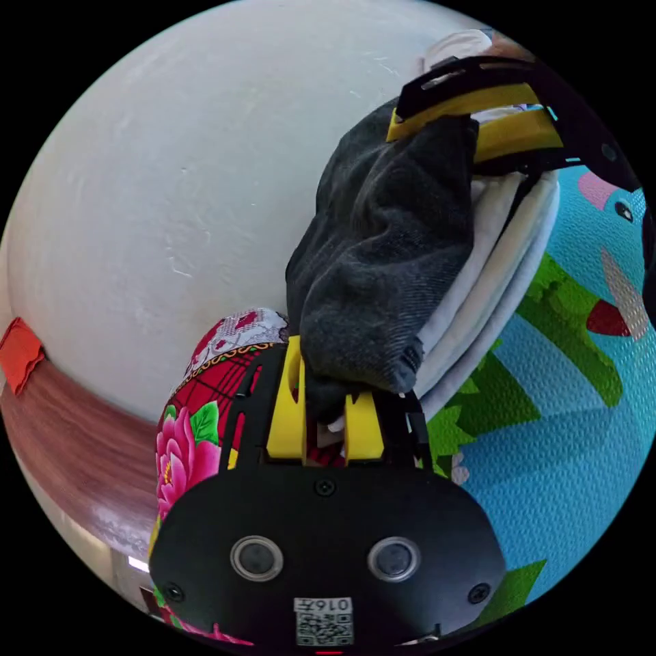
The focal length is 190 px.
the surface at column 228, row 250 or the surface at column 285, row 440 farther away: The surface at column 228, row 250
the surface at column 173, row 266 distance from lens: 31.3 cm
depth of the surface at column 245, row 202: 29.0 cm
